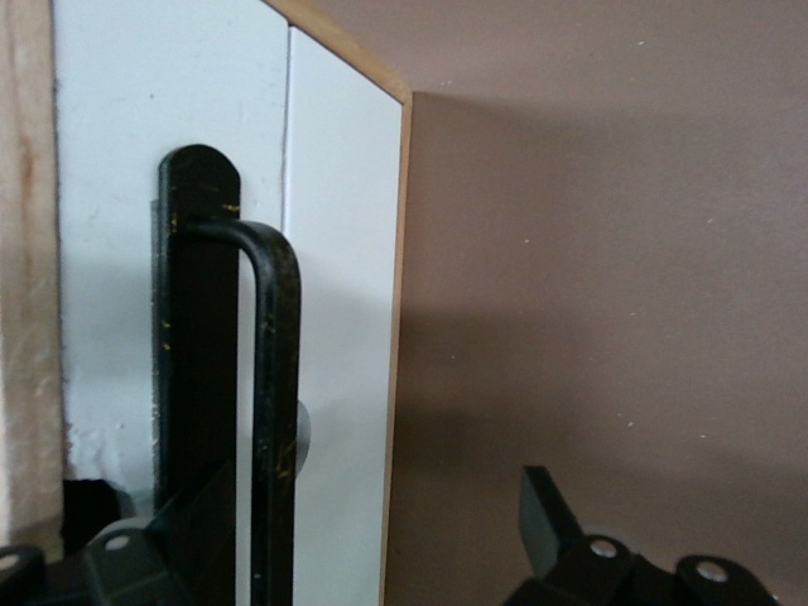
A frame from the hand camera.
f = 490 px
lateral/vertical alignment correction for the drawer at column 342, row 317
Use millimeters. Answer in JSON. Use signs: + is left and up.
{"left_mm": 21, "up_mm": 52}
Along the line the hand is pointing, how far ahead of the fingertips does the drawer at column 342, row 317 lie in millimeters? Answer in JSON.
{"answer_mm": 74}
